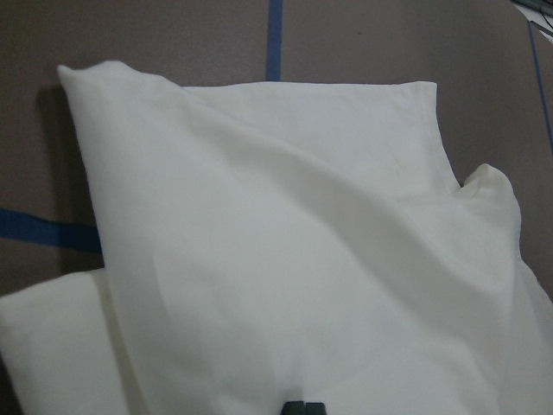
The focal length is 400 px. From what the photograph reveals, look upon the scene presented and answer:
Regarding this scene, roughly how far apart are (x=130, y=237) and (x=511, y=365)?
26.9 centimetres

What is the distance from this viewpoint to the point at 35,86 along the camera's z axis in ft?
0.514

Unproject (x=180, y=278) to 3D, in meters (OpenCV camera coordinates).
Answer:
(-0.036, 0.025, 0.149)

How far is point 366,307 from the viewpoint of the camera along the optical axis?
0.703 feet

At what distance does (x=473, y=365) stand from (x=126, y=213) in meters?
0.219

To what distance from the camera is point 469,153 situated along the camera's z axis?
350 mm

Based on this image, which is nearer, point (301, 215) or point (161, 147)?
point (161, 147)

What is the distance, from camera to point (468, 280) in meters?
0.244

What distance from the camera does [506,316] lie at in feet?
0.829

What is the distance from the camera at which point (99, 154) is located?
0.151 metres

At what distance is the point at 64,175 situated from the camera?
155 millimetres

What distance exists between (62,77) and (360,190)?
5.85 inches

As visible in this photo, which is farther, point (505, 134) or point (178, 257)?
point (505, 134)

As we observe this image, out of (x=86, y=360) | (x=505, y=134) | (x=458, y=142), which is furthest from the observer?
(x=505, y=134)

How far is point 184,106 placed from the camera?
0.592 ft

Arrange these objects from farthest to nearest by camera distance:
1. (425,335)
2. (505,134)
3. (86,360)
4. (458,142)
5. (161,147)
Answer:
(505,134) > (458,142) > (425,335) > (161,147) > (86,360)

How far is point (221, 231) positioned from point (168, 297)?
3.6cm

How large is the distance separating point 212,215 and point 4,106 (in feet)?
0.286

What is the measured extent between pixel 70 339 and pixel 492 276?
0.244 meters

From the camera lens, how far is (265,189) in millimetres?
195

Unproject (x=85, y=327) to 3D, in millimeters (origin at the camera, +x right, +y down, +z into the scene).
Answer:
(-67, 41, 140)

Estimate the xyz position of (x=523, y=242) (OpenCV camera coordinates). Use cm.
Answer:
(22.6, 3.0, 36.7)
